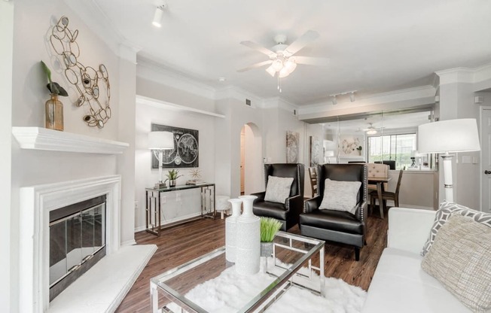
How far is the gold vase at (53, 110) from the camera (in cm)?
159.2
